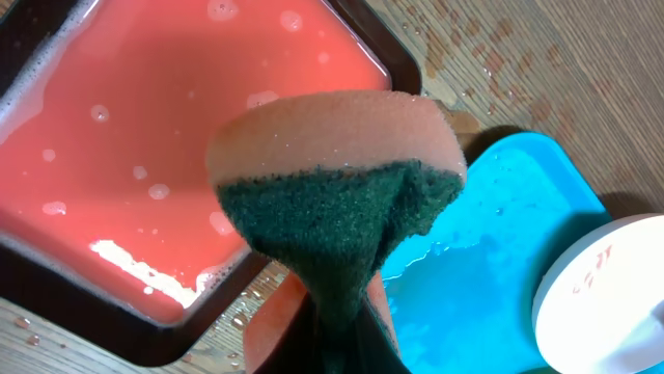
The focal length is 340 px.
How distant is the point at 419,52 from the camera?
0.796 feet

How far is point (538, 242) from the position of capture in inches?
12.00

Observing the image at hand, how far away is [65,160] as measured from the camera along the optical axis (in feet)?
0.70

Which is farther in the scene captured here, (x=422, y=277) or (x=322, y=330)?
(x=422, y=277)

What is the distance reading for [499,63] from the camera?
255 mm

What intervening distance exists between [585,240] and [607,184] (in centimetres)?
5.8

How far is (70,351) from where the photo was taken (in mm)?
258

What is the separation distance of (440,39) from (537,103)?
10.0 centimetres

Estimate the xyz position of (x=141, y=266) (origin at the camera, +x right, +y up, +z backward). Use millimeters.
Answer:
(-140, -57, -243)

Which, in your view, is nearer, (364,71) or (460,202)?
(364,71)

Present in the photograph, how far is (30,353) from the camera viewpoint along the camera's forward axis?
0.25 m

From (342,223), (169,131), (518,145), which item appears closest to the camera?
(342,223)

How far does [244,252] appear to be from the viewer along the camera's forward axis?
0.827 ft

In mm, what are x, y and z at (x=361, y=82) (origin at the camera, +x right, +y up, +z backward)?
(19, 73, -233)

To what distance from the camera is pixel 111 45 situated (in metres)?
0.20

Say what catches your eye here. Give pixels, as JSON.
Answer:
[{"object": "pitted green-and-orange sponge", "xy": [336, 197]}]

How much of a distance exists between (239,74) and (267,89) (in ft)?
0.07

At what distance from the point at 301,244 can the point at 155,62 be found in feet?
0.64
